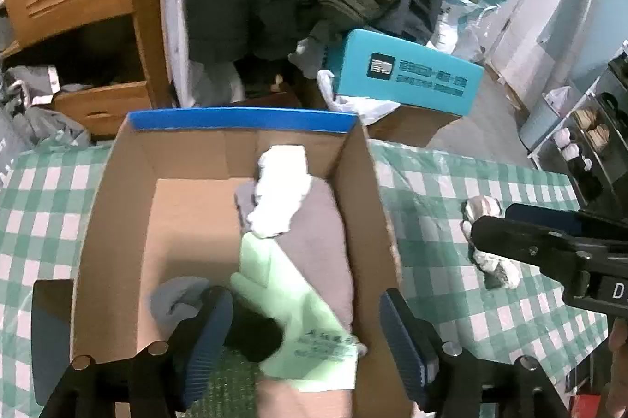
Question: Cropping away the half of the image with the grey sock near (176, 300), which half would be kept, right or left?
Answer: Right

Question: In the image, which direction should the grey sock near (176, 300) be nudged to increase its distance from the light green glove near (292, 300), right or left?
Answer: Left

